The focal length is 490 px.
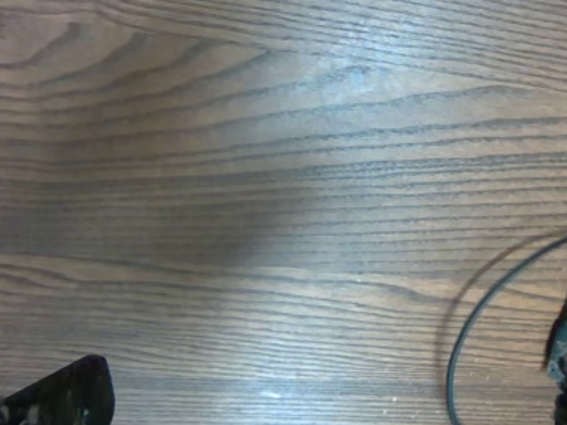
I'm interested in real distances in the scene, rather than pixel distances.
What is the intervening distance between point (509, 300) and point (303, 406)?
149 mm

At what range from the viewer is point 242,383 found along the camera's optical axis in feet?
0.991

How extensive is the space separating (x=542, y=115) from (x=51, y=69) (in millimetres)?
269

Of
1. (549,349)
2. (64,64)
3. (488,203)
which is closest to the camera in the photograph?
(64,64)

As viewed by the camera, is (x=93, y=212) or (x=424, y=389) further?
(x=424, y=389)

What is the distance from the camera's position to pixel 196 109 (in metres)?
0.264

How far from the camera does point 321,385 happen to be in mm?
305

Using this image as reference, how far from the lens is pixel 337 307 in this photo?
29.3cm

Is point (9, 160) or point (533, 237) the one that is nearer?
point (9, 160)

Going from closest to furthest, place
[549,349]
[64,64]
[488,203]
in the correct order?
[64,64], [488,203], [549,349]

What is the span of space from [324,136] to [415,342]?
0.469 feet

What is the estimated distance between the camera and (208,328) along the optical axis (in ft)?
0.959

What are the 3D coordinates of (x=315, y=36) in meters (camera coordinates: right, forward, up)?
(0.018, 0.257, 0.093)

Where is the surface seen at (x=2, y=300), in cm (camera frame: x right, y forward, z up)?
(-15.2, 28.2, -4.8)

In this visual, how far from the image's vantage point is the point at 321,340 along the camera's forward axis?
298mm

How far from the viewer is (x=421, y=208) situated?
11.06 inches

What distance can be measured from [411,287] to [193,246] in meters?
0.132

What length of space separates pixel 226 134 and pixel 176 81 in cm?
3.7

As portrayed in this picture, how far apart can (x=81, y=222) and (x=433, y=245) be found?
0.200 meters

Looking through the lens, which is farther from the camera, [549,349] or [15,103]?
[549,349]

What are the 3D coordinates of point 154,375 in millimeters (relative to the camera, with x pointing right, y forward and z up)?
(-75, 297, -96)

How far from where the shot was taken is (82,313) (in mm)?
286

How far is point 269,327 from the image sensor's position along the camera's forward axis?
294mm
